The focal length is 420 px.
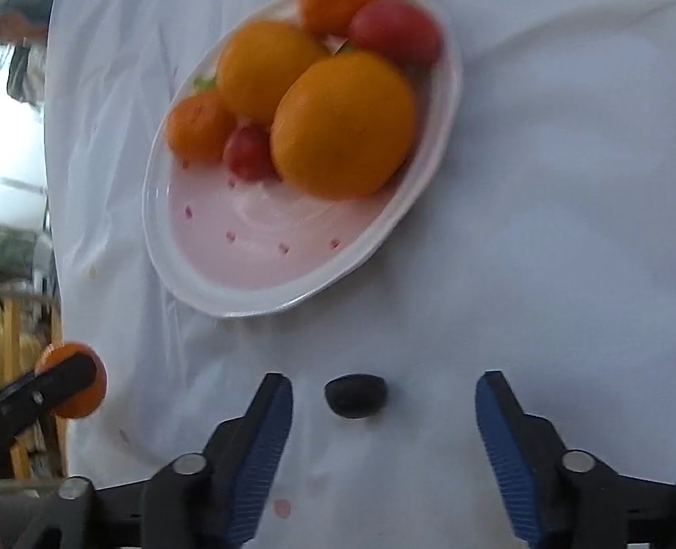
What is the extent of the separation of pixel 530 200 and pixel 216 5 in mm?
297

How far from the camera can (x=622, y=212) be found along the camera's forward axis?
116mm

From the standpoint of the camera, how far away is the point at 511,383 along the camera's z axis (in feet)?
0.430

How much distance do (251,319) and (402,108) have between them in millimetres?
124

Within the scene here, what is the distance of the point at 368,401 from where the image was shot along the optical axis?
154mm

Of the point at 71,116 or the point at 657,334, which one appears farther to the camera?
the point at 71,116

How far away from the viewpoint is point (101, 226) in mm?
296

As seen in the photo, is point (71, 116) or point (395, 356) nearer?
point (395, 356)

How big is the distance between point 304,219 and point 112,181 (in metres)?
0.195

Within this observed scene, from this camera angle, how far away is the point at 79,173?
357 mm

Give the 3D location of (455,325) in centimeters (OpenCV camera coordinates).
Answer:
(4.2, 1.8, 14.8)

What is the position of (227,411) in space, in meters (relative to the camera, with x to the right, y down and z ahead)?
(-0.059, 0.071, 0.208)

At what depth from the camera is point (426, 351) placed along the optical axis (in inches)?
6.06

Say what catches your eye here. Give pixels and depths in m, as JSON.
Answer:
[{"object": "white cloth", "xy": [642, 203], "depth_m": 0.112}, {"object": "loose grape", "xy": [357, 395], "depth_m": 0.154}]

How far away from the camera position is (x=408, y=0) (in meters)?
0.169

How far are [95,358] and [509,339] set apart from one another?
0.198m

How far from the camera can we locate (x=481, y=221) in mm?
147

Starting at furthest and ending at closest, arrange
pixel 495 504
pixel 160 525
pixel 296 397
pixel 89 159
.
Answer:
pixel 89 159, pixel 296 397, pixel 495 504, pixel 160 525
